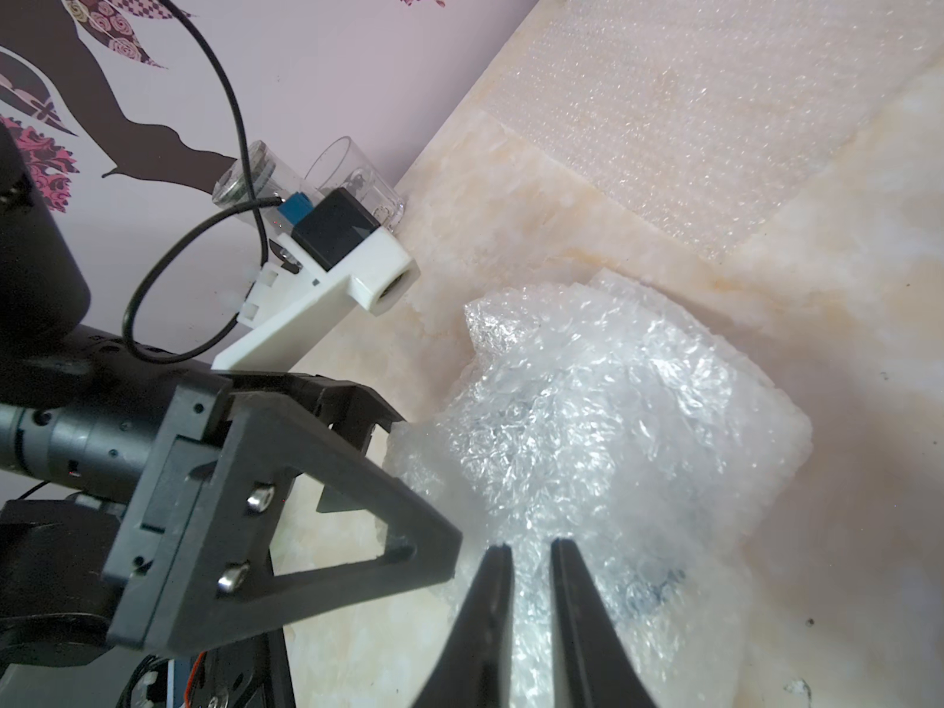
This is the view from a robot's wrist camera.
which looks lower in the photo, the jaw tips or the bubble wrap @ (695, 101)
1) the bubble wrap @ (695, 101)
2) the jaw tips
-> 2
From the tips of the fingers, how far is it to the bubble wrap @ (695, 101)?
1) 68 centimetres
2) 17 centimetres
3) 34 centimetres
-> 3
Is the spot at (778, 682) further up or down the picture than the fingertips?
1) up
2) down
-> 2
